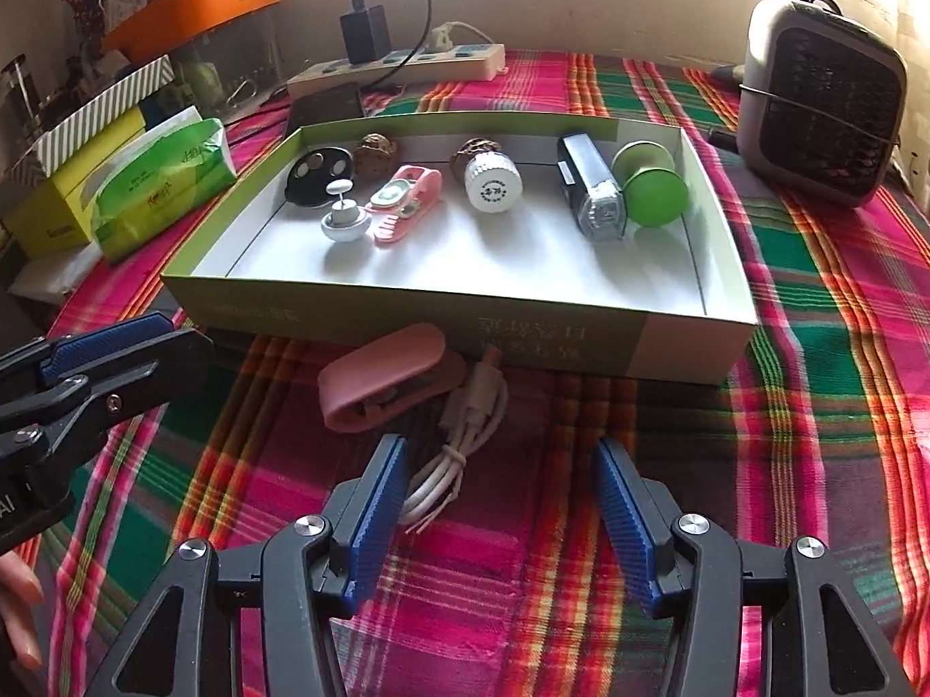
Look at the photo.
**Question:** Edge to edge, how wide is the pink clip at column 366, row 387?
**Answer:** 1.0 inches.

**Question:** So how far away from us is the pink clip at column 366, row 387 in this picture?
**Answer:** 4.8 inches.

